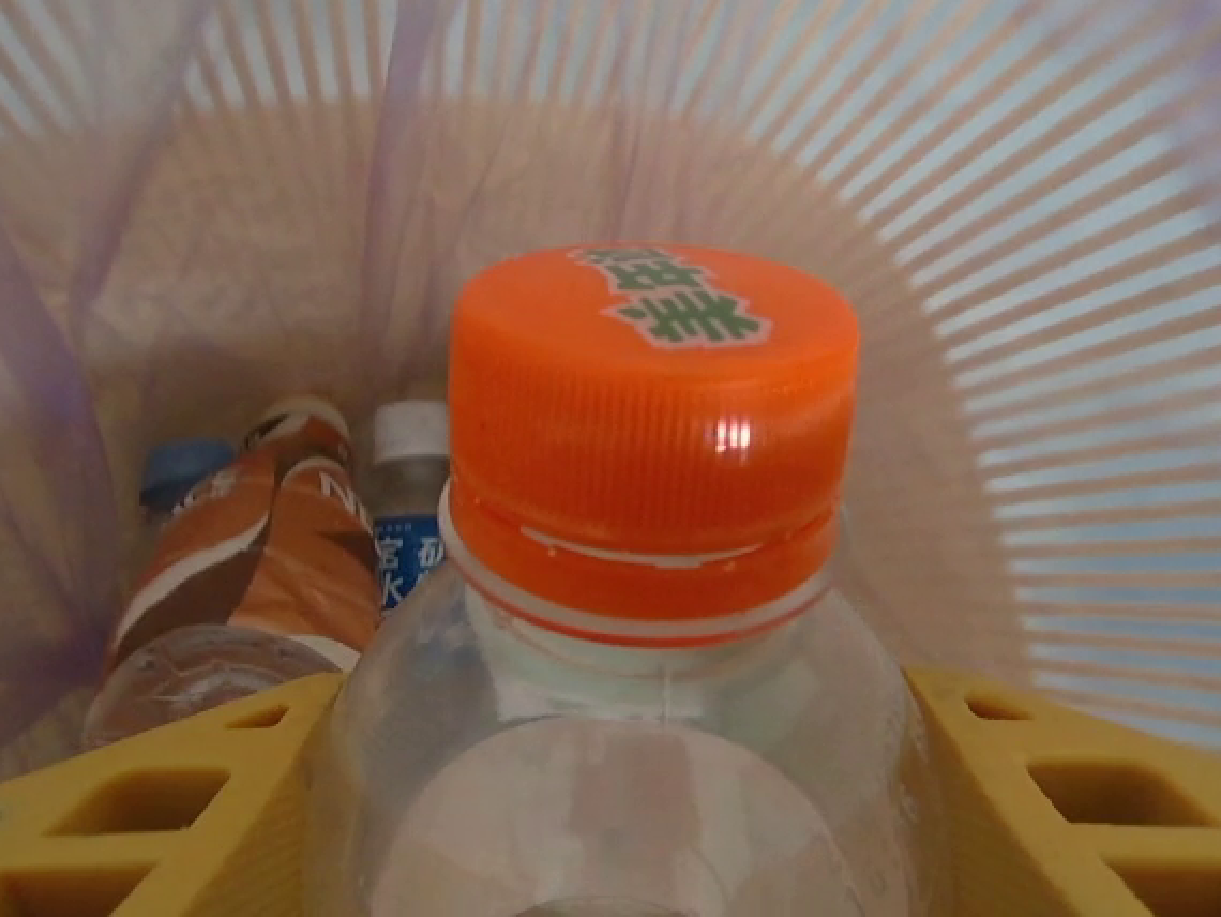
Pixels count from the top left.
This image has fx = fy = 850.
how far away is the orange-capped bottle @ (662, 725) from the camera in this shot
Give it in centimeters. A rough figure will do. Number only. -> 6
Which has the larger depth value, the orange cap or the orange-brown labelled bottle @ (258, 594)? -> orange-brown labelled bottle
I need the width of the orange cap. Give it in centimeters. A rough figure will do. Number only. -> 3
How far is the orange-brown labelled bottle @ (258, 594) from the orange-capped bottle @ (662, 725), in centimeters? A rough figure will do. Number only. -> 14
